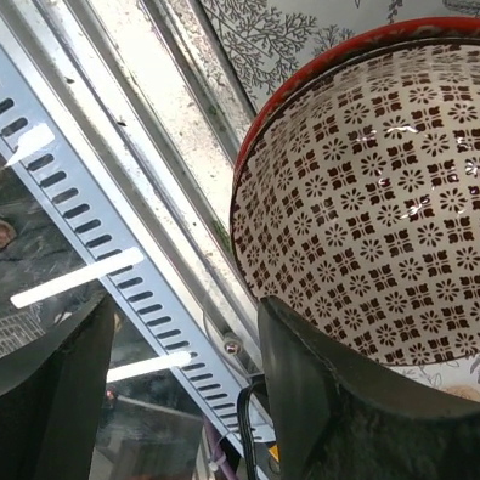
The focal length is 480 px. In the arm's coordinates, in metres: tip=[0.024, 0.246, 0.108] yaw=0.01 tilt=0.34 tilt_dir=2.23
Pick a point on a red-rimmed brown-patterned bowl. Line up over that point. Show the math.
Red-rimmed brown-patterned bowl: at (404, 197)
Spot straight below the gripper: (231, 158)
Gap right in the image ≈ 0.075 m
Gap up in the image ≈ 0.002 m
Image right, in the arm's axes = (cos(yaw), sin(yaw)) = (cos(0.01), sin(0.01)) = (1.000, 0.010)
Image up, in the arm's axes = (-sin(yaw), cos(yaw)) = (-0.010, 1.000)
Move = gap right · image right + gap up · image up = 0.075 · (1.000, 0.010) + 0.002 · (-0.010, 1.000) = (0.075, 0.003) m
Goal = tip + move = (0.024, 0.246) + (0.075, 0.003) = (0.099, 0.249) m
Distance to move = √(0.075² + 0.003²) = 0.075 m
Lined up before moving (within 0.02 m)? 0.075 ≥ 0.02, so no
